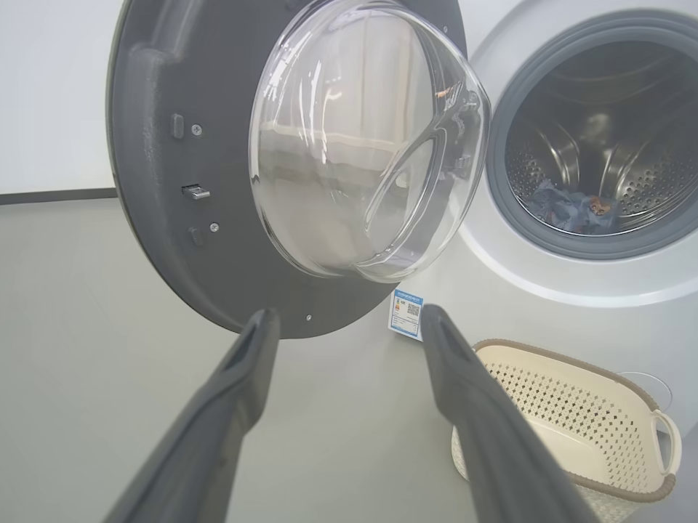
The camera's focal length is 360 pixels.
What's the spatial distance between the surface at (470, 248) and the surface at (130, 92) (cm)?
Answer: Around 52.8 centimetres.
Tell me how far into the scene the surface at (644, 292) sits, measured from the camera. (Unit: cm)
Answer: Around 50.8 centimetres.
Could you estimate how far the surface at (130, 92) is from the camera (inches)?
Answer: Around 9.2 inches.
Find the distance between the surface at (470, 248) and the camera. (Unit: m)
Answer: Around 0.610 metres.
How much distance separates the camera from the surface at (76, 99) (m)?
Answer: Around 1.323 metres.
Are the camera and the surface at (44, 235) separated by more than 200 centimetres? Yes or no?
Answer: No.
